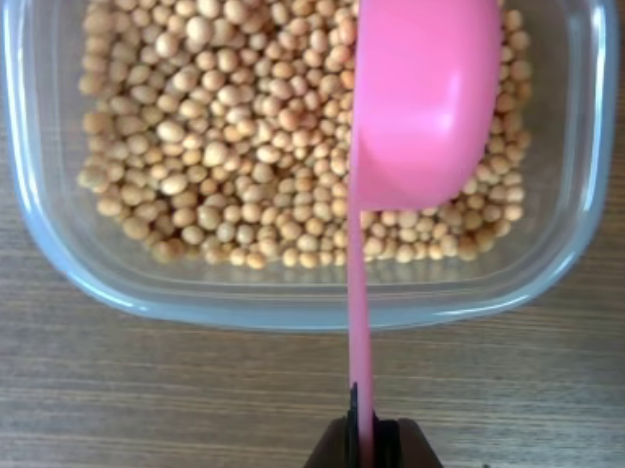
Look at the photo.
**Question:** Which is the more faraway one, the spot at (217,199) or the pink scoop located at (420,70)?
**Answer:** spot at (217,199)

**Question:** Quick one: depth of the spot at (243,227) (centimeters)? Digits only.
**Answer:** 17.7

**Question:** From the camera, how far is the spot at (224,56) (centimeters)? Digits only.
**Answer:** 17.5

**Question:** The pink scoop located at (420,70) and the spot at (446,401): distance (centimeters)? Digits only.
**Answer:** 16.8

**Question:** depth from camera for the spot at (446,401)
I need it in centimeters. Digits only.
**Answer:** 22.7

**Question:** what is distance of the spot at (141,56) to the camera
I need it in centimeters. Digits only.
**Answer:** 17.7

